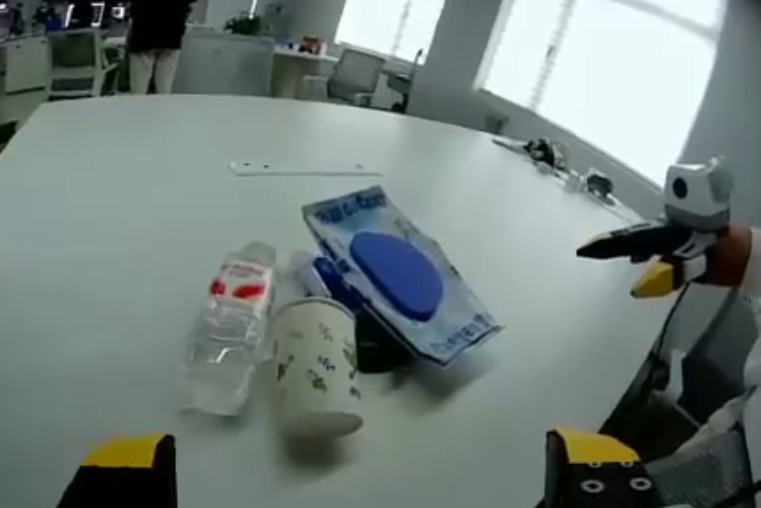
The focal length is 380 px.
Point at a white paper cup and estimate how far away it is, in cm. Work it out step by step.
Location: (316, 368)
Edge pixels: (276, 371), (357, 365)
Apparent size = √((357 - 276)² + (371 - 365)²) = 81 px
Actual size ≈ 5.3 cm
Depth = focal length · actual size / apparent size = 380 · 5.3 / 81 = 24.9 cm
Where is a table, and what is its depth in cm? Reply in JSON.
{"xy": [101, 206], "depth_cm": 39.1}
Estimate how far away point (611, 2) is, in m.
1.638
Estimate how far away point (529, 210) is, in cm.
84.2
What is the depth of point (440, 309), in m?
0.349
